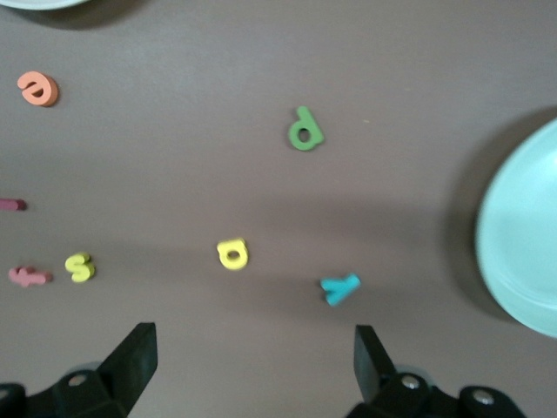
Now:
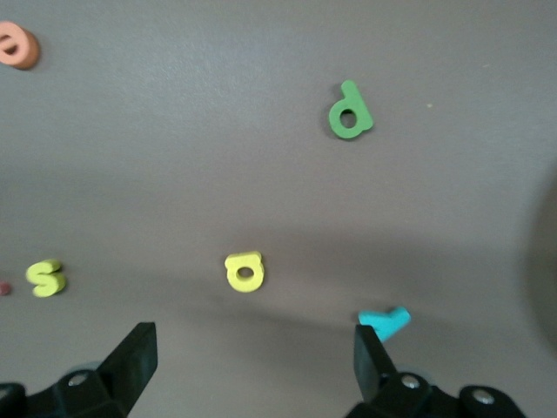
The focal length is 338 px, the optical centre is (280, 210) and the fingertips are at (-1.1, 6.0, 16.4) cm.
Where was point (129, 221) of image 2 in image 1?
[141, 219]
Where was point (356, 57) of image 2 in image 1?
[307, 87]
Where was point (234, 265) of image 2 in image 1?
[224, 249]
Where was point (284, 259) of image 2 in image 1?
[262, 242]
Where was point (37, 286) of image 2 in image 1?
[74, 274]
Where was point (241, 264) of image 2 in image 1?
[230, 248]
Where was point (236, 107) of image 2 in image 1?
[217, 129]
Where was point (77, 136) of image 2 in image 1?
[93, 155]
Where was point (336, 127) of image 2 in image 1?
[295, 142]
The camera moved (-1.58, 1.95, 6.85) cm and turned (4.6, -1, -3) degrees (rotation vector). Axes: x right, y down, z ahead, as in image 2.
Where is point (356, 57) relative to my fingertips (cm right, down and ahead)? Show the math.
Same point in image 1: (307, 87)
Lens distortion: small
With the camera's turn undone = (307, 87) rotated by (-4.6, 1, 3) degrees = (318, 118)
Parallax in y = 118 − 57 = 61 px
Pixels from centre = 118 − 210 = -92 px
Depth = (focal length × move down − pixels from centre × move ahead) / parallax = (338 × 1.95 − (-92) × 6.85) / 61 = (659.1 − (-630.2)) / 61 = 1289.3 / 61 = 21.1 cm
Right of the camera ≈ 4.8 cm
Down from the camera ≈ -9.7 cm
Offset = (right, down, depth) − fingertips = (4.8, -9.7, 21.1) − (-1.1, 6.0, 16.4) = (5.9, -15.7, 4.7) cm
Between the fingers? no
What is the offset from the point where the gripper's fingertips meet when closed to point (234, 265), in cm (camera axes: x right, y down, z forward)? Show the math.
Same point in image 1: (224, 249)
Lens distortion: small
With the camera's turn undone = (224, 249) rotated by (-4.6, 1, 3) degrees = (227, 274)
Parallax in y = 274 − 265 = 9 px, too small to triangulate
Depth by eye ≈ 22.5 cm
Right of the camera = (x − centre x) × depth / focal length = (234 − 280) × 22.5 / 338 = -3.1 cm
Down from the camera = (y − centre y) × depth / focal length = (265 − 210) × 22.5 / 338 = 3.7 cm
Offset = (right, down, depth) − fingertips = (-3.1, 3.7, 22.5) − (-1.1, 6.0, 16.4) = (-2.0, -2.3, 6.1) cm
Between the fingers? no
